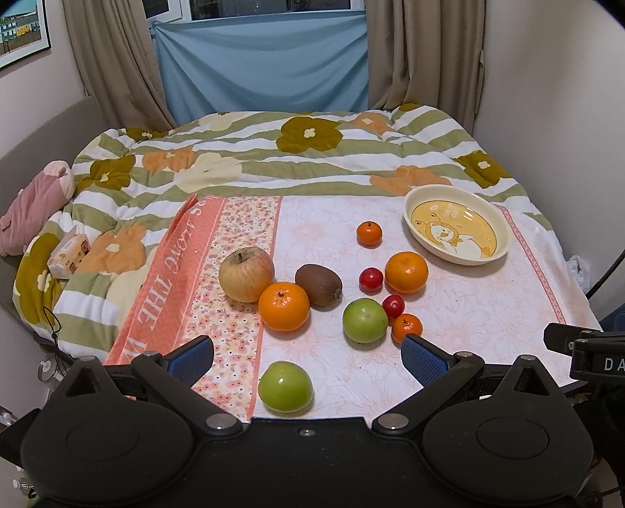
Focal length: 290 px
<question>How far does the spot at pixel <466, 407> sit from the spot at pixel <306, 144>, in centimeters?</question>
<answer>107.4 centimeters</answer>
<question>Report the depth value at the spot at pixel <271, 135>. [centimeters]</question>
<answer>107.2 centimeters</answer>
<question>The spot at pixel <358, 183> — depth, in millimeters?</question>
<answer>852 millimeters</answer>
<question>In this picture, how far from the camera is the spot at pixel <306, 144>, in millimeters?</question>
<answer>1007 millimeters</answer>
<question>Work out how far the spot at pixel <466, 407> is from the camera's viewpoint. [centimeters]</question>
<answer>6.0 centimeters</answer>
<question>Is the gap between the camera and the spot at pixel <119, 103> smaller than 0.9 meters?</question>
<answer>no</answer>
